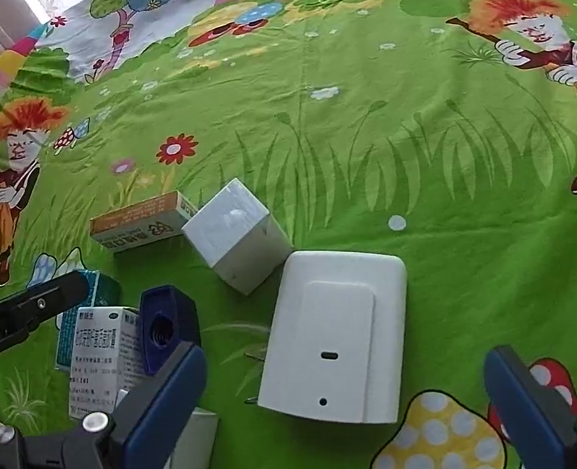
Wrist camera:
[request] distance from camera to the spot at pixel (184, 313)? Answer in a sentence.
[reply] In camera coordinates, the spot at pixel (184, 313) has a depth of 7.9 inches.
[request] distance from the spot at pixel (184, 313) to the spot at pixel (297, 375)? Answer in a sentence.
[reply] The distance from the spot at pixel (184, 313) to the spot at pixel (297, 375) is 3.2 inches.
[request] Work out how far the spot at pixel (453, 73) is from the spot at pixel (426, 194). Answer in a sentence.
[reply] Taking depth into account, the spot at pixel (453, 73) and the spot at pixel (426, 194) are 4.5 inches apart.
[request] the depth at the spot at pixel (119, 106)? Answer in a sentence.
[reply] The estimated depth of the spot at pixel (119, 106) from the camera is 14.2 inches.
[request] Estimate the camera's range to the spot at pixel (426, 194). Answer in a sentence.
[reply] Relative to the camera, the spot at pixel (426, 194) sits at a depth of 8.1 inches.
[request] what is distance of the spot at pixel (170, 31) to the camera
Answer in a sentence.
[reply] By my estimate, the spot at pixel (170, 31) is 16.5 inches from the camera.
